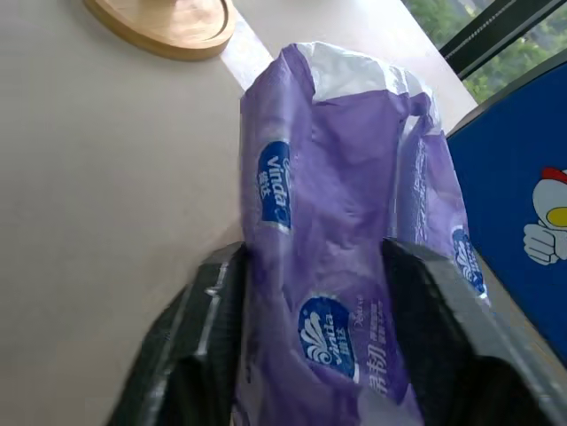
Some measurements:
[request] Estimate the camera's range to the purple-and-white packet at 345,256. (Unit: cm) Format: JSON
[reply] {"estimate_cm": 11.9}
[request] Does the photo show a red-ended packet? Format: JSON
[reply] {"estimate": false}
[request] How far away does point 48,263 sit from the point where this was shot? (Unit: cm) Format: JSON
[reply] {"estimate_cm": 16.0}
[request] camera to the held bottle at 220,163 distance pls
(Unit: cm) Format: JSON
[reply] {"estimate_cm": null}
